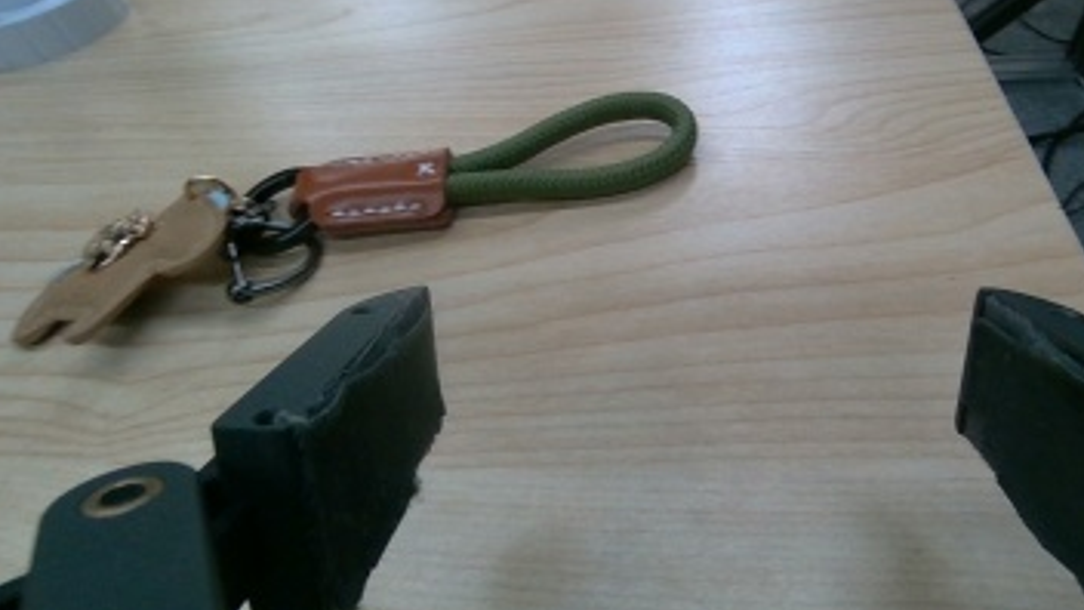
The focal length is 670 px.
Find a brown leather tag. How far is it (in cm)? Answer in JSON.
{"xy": [371, 195], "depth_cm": 16.1}
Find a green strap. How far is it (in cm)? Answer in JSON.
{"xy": [485, 183], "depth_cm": 16.6}
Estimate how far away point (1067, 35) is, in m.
1.328
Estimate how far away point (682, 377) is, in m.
0.134
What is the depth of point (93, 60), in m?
0.239
